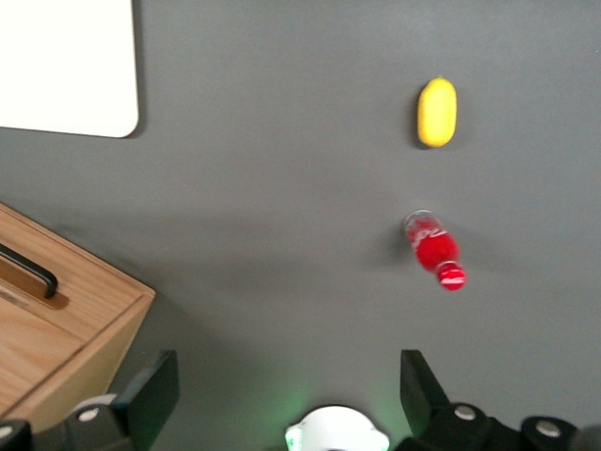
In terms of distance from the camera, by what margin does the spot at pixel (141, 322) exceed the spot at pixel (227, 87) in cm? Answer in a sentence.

The depth of the spot at pixel (141, 322) exceeds that of the spot at pixel (227, 87) by 11.9cm.

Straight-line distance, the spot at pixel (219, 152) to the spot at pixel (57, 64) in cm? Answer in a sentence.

The Euclidean distance from the spot at pixel (219, 152) to the spot at pixel (57, 64) measures 25.9cm.

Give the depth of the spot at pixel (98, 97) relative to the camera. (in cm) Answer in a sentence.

The spot at pixel (98, 97) appears at a camera distance of 55.3cm.

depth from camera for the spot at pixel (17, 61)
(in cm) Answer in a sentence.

From the lens, the spot at pixel (17, 61) is about 54.8cm away.

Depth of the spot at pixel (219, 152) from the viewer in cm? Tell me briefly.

The spot at pixel (219, 152) is at a depth of 56.5cm.

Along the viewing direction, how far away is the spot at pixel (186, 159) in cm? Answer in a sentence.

Measured from the camera, the spot at pixel (186, 159) is 57.2cm away.

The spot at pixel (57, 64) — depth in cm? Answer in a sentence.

Relative to the camera, the spot at pixel (57, 64) sits at a depth of 54.4cm.

